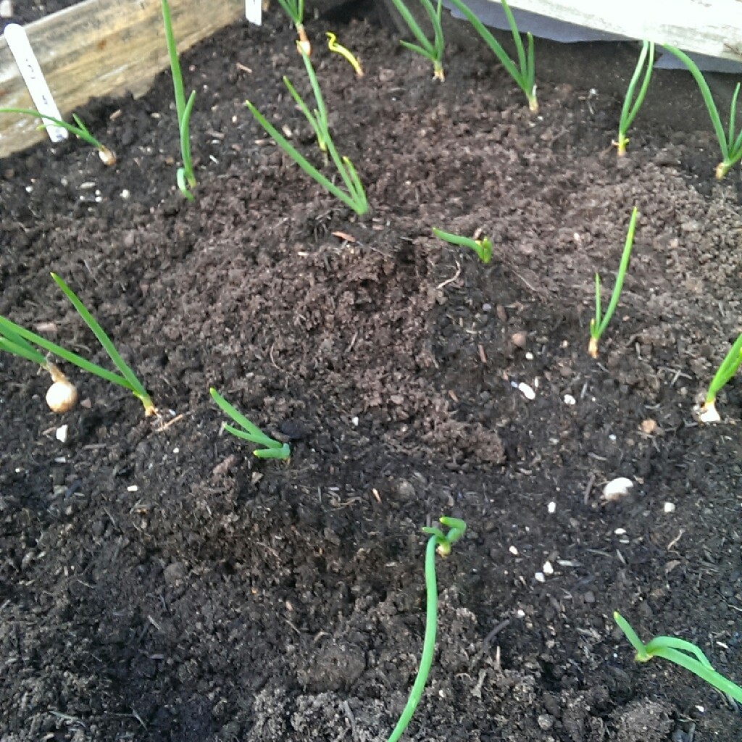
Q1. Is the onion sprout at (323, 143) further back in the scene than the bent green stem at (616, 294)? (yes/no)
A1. Yes

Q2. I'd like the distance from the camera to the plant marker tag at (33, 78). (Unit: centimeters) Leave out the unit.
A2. 82.1

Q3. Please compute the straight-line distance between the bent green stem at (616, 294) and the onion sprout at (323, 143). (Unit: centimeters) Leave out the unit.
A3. 26.2

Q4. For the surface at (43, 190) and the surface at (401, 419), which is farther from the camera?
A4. surface at (43, 190)

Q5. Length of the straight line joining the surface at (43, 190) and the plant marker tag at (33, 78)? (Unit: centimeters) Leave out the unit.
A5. 8.9

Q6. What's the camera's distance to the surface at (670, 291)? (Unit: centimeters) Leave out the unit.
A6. 75.4

